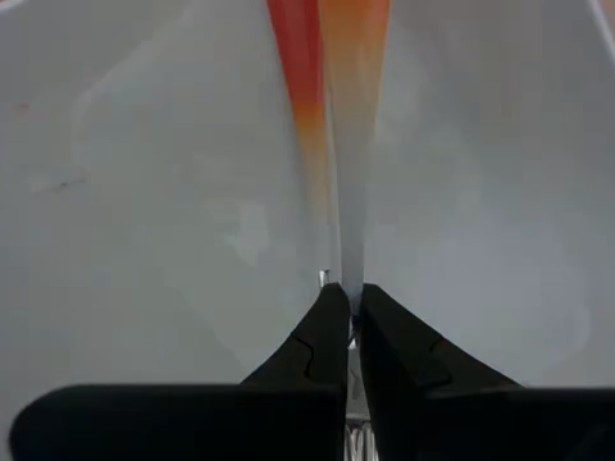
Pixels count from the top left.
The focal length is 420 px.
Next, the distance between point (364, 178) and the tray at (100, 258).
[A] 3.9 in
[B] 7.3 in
A
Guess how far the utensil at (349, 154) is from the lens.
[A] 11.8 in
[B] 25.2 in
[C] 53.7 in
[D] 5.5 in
D
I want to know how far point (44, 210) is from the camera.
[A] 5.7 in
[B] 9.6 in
A
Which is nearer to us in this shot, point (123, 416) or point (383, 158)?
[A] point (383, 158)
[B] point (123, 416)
B
